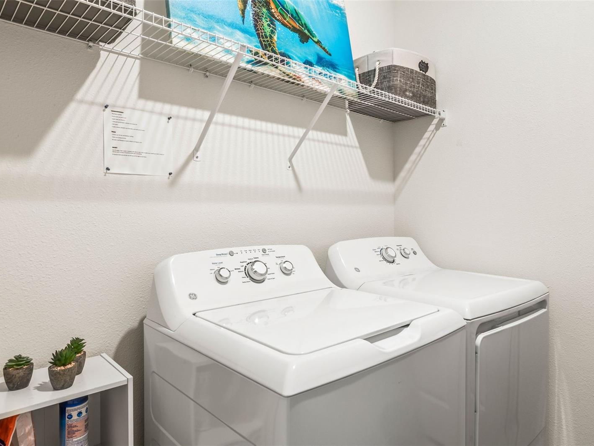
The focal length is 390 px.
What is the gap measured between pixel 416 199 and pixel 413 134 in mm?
332

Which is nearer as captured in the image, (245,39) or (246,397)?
(246,397)

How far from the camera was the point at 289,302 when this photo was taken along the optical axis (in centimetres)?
117

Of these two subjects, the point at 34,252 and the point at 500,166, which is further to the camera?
the point at 500,166

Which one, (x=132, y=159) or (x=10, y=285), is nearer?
(x=10, y=285)

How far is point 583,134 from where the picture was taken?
1.42 m

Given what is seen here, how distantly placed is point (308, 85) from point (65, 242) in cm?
97

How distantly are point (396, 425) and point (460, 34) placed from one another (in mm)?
1713

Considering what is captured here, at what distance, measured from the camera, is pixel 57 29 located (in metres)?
1.08

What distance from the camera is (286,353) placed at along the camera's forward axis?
734 mm

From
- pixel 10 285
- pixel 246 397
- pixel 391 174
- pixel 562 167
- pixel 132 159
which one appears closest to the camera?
pixel 246 397

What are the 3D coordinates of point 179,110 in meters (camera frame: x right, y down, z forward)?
(-0.39, -0.38, 1.34)

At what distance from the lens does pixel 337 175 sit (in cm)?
182

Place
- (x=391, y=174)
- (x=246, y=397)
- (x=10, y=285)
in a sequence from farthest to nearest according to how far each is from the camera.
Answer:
(x=391, y=174) → (x=10, y=285) → (x=246, y=397)

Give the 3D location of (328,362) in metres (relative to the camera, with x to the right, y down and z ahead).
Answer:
(0.06, 0.26, 0.73)

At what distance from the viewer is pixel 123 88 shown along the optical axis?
1.22 m

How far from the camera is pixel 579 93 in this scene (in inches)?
56.3

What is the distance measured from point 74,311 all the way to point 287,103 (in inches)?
42.6

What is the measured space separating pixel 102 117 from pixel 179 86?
11.0 inches

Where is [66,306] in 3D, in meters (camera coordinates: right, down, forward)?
(-0.65, 0.24, 1.13)

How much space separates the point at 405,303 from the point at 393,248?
2.09 ft

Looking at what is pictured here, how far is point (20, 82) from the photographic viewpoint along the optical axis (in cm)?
106

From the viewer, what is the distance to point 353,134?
190 cm
